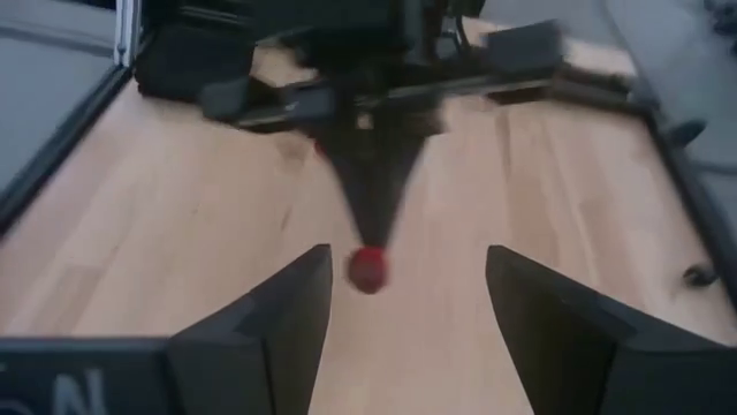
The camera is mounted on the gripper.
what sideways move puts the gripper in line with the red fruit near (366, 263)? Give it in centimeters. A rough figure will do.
1 cm left
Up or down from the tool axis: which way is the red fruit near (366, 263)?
down
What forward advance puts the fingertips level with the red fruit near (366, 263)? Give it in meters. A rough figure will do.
0.05 m
